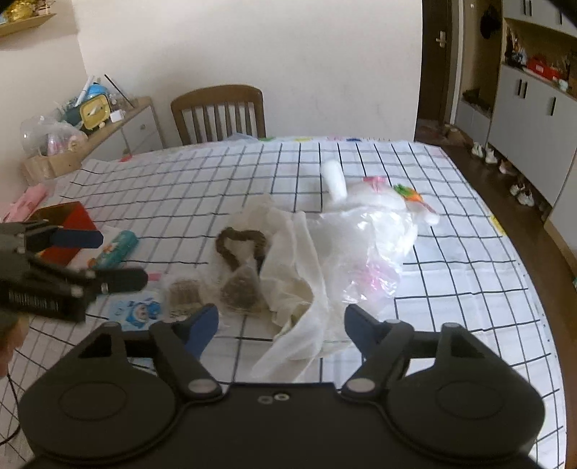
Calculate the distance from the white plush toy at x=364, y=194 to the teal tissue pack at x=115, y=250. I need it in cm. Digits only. 32.6
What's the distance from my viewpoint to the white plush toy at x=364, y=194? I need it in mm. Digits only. 246
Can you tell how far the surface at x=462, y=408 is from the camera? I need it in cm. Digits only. 4.1
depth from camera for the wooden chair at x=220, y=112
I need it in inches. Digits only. 42.7
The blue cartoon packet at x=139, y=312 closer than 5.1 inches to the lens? no
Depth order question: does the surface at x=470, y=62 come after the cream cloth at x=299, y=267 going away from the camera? yes
